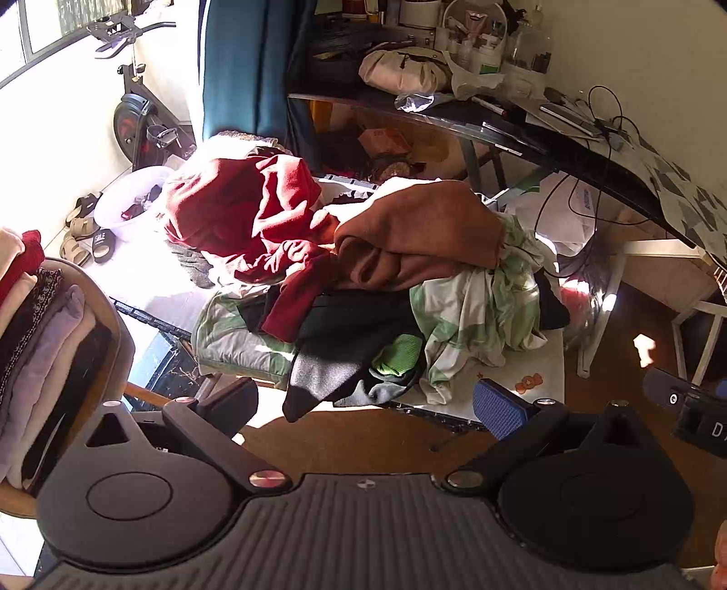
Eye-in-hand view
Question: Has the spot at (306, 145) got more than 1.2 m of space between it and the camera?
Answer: nope

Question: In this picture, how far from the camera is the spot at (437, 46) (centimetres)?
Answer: 77 cm or so.

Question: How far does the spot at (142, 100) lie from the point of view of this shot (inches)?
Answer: The depth is 44 in.

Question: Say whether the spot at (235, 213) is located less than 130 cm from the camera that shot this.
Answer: yep

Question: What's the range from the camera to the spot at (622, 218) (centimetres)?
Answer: It's roughly 105 cm from the lens.

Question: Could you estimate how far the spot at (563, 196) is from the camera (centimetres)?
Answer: About 93 cm from the camera.

